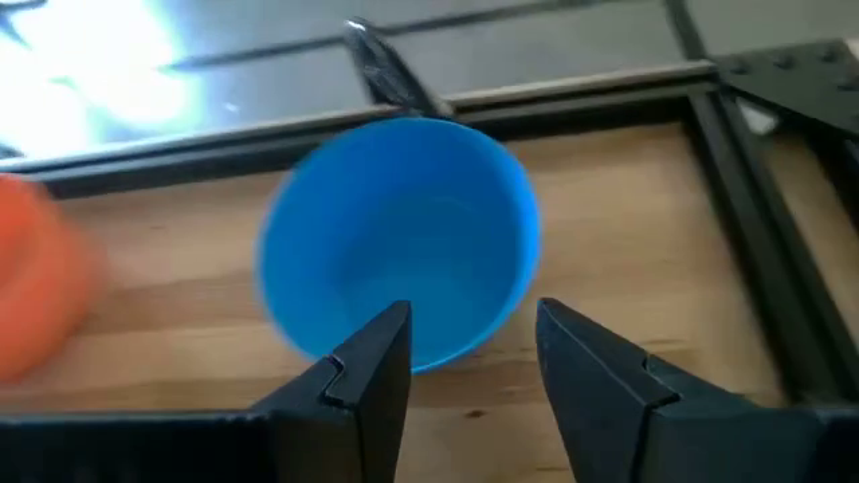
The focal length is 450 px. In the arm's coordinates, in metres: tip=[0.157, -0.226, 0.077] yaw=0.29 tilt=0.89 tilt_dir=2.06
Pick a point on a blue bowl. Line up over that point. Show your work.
Blue bowl: pixel (404, 222)
Where the gripper would land: (512, 390)
Offset right in the picture ≈ -0.044 m
Offset up in the picture ≈ 0.076 m
Picture right, in the arm's axes = (cos(yaw), sin(yaw)) = (cos(0.29), sin(0.29)) = (0.958, 0.286)
Picture up, in the arm's axes = (-sin(yaw), cos(yaw)) = (-0.286, 0.958)
Move = offset right · picture right + offset up · picture up = -0.044 · (0.958, 0.286) + 0.076 · (-0.286, 0.958) = (-0.064, 0.060) m
New position = tip + move = (0.157, -0.226) + (-0.064, 0.060) = (0.093, -0.166) m
Length of the move = √((-0.064)² + 0.060²) = 0.088 m
Lined up to begin with (within 0.02 m)? 0.088 ≥ 0.02, so no
